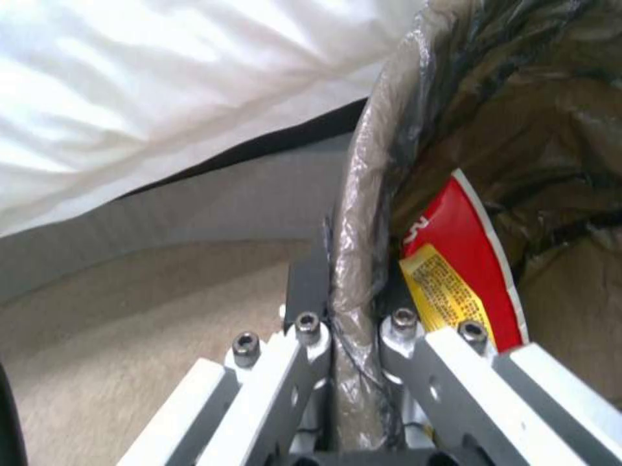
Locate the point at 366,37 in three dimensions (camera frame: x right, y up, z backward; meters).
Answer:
(0.064, 0.163, -0.348)

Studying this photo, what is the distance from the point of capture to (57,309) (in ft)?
2.023

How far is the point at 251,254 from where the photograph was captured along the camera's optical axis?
0.638m

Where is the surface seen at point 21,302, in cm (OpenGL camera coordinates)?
(-58.0, -10.5, -63.4)

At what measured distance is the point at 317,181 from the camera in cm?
52.5

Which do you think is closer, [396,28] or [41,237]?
[396,28]

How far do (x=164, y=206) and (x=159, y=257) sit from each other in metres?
0.123

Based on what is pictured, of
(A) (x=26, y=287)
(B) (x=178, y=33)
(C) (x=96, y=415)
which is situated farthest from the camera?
(A) (x=26, y=287)

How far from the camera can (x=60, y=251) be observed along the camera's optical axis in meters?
0.618

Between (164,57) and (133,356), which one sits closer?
(164,57)

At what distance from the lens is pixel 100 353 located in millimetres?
561

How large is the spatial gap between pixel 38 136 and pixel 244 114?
0.204 m

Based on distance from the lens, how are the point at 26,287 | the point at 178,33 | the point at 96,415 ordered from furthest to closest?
the point at 26,287 → the point at 96,415 → the point at 178,33

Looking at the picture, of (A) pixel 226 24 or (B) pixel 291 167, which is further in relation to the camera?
(B) pixel 291 167

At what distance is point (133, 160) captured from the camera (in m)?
0.359

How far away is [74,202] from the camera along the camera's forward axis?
364mm

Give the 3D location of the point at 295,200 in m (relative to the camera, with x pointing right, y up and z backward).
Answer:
(-0.023, 0.043, -0.551)

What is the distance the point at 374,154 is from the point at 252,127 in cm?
29.6

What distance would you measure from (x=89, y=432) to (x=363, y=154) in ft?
1.919

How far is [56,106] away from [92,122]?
0.030 m

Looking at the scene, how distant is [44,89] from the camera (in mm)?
298

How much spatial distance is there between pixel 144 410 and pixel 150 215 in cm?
25.3

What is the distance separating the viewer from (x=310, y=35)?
1.106 ft
